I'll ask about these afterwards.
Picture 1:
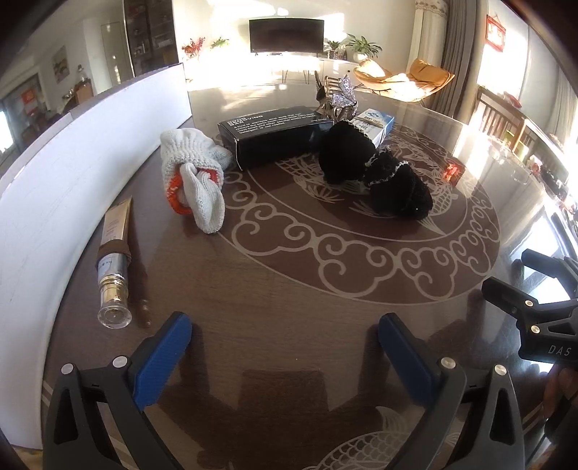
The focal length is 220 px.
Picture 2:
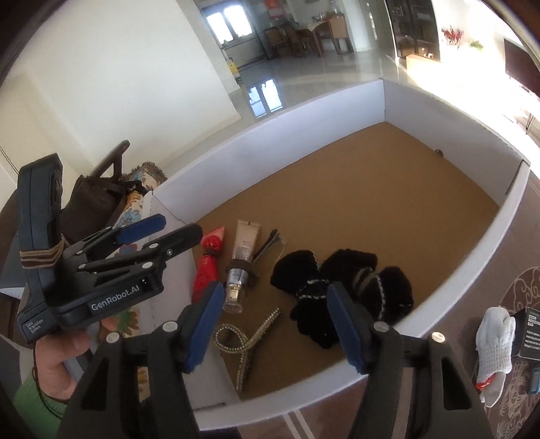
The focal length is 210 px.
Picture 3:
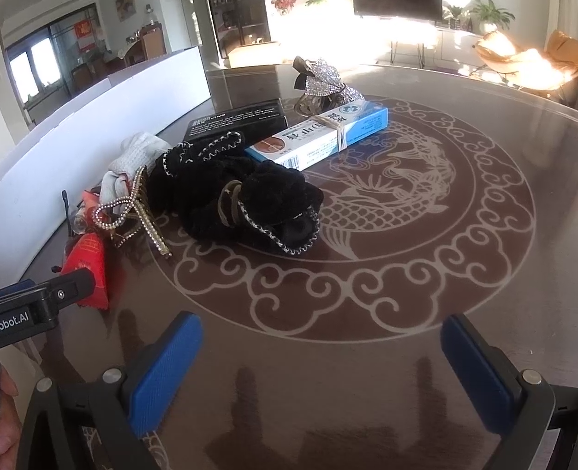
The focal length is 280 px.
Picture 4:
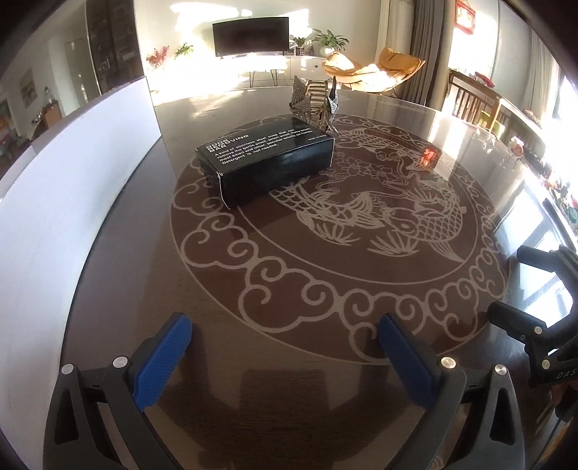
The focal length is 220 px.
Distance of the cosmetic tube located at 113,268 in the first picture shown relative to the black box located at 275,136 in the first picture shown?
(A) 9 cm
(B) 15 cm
(B) 15 cm
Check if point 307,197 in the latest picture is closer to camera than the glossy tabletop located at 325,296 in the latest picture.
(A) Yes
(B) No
(B) No
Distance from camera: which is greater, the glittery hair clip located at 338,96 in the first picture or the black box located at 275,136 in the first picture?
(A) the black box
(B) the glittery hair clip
(B) the glittery hair clip
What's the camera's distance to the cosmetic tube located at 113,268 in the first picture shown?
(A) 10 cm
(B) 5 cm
(A) 10 cm
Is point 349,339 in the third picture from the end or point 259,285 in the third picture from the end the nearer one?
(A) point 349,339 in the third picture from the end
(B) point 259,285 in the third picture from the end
(A) point 349,339 in the third picture from the end
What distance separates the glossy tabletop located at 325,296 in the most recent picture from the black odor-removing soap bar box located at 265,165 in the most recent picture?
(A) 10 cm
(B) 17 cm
(A) 10 cm
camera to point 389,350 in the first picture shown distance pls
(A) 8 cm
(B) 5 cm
(A) 8 cm
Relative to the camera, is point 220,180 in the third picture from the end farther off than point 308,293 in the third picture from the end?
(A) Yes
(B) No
(A) Yes
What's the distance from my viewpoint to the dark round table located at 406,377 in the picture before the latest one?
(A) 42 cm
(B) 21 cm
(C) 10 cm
(C) 10 cm
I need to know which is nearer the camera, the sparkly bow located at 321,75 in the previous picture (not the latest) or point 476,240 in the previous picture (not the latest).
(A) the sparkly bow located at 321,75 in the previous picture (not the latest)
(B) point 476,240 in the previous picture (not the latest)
(B) point 476,240 in the previous picture (not the latest)
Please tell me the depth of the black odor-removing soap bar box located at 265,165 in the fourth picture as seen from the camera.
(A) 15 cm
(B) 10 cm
(A) 15 cm
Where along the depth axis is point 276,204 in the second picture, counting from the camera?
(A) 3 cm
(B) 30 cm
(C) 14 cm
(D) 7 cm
(B) 30 cm
